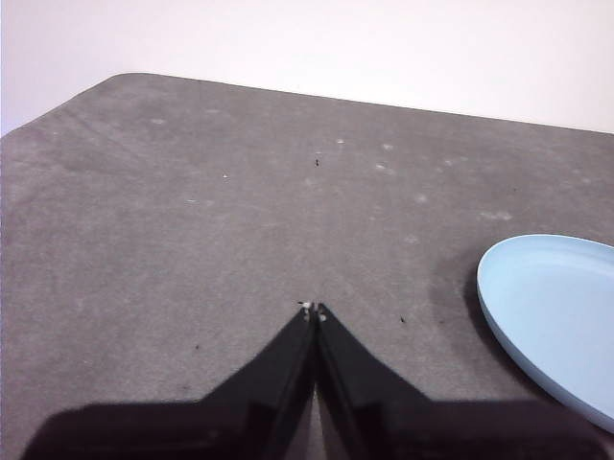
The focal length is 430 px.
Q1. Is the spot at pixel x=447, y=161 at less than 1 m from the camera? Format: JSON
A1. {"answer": true}

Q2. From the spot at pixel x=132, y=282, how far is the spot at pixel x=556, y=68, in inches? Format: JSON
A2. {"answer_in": 28.6}

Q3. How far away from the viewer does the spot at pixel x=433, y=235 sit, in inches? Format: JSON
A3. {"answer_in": 16.2}

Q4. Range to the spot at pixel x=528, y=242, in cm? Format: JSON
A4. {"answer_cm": 37.7}

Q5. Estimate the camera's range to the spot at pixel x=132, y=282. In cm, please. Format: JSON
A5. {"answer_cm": 30.8}

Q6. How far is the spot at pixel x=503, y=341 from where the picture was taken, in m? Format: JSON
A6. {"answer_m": 0.283}

